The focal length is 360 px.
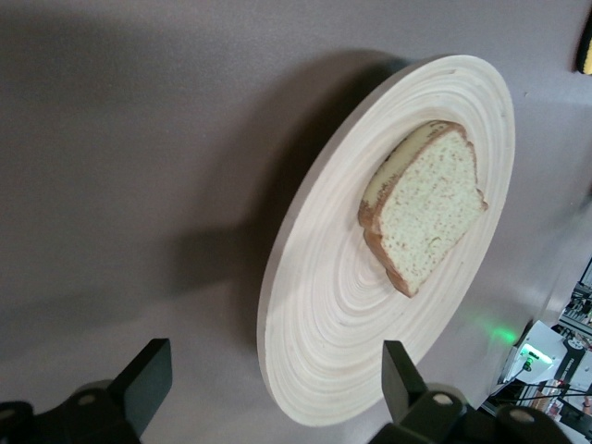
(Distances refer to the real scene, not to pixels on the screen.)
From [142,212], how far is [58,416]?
3.68 inches

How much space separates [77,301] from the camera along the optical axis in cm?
16.6

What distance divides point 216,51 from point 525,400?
148.7 cm

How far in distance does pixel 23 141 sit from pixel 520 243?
0.747 meters

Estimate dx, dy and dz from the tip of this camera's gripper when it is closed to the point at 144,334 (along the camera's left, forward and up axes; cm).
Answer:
(7.5, 3.3, 0.2)

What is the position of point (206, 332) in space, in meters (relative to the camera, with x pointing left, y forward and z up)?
(0.059, 0.228, -0.068)

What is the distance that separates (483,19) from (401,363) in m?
0.313

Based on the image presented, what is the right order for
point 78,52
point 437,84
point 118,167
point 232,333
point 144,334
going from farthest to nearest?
point 232,333, point 437,84, point 144,334, point 118,167, point 78,52

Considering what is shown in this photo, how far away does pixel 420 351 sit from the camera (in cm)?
38.0

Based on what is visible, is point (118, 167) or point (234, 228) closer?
point (118, 167)

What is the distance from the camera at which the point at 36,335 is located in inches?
6.29

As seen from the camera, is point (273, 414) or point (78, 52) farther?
point (273, 414)

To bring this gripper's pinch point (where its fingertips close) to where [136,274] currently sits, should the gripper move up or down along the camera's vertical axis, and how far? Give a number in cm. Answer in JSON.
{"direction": "up", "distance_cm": 3.8}

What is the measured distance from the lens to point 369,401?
0.334 m

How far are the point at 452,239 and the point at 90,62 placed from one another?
30.7cm

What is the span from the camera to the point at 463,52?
0.999 feet

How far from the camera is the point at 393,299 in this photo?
0.350m

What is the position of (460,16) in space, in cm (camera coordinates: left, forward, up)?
(-12.8, 28.2, 16.7)

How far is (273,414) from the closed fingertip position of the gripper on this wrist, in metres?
0.189

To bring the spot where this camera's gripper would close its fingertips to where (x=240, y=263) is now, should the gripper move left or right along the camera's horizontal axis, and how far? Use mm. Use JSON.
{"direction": "left", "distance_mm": 26}

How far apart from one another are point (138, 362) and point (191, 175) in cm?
9.2

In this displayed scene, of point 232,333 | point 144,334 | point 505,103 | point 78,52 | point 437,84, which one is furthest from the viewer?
point 505,103

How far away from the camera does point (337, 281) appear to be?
0.275 metres

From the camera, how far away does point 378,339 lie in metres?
0.346

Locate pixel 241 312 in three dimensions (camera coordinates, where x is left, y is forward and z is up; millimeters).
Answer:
(39, 243, -58)

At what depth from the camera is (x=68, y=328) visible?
6.64 inches

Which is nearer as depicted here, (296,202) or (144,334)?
(296,202)
